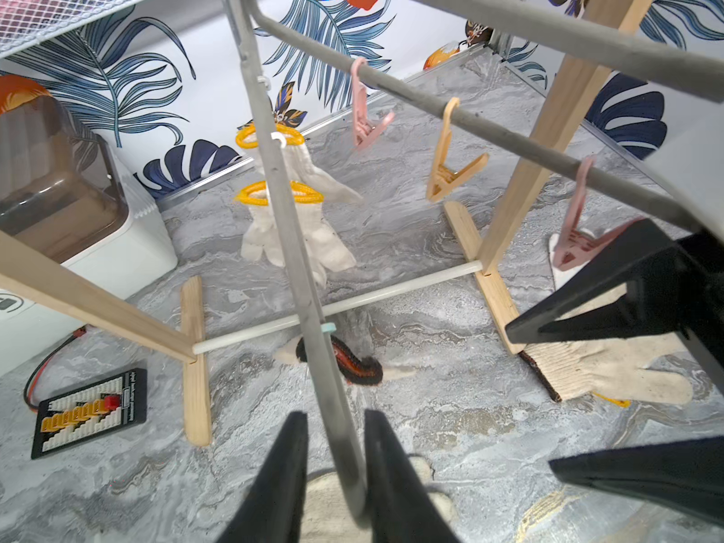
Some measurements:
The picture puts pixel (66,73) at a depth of 0.357 m.
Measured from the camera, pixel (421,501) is 0.064 m away.
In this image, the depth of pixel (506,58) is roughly 0.688 m.
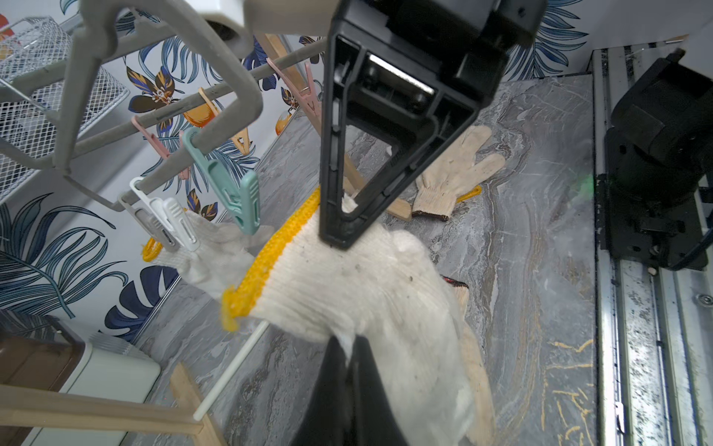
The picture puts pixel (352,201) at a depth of 0.109 m.
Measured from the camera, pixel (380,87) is 0.101 m away.
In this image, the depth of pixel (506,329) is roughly 0.293 m.
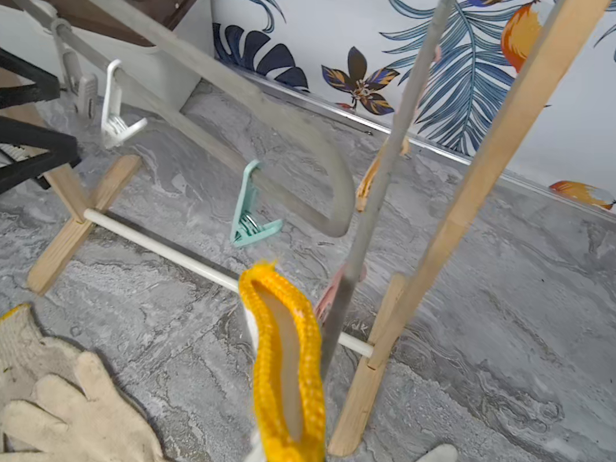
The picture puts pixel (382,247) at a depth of 0.557 m.
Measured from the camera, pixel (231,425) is 0.427 m away.
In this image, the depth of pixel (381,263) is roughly 0.544 m.
